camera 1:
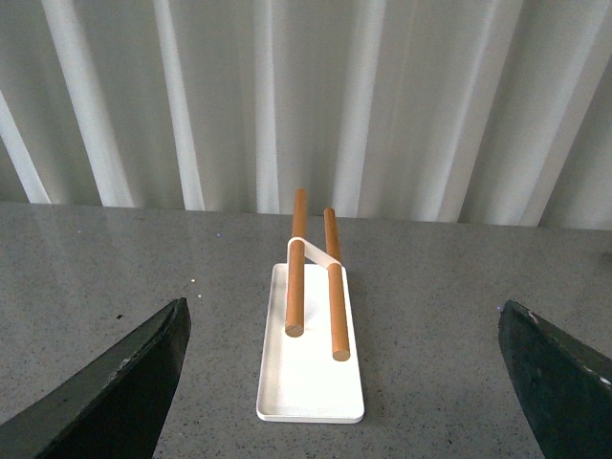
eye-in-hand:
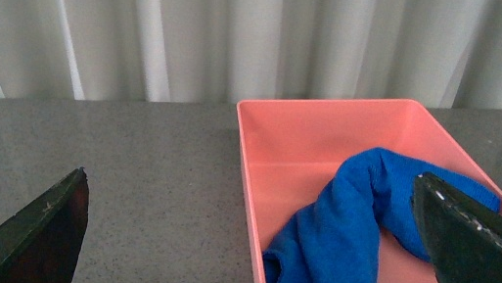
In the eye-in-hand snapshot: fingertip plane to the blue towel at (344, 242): 16 cm
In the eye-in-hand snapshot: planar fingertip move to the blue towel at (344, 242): right by 11 cm; down by 22 cm
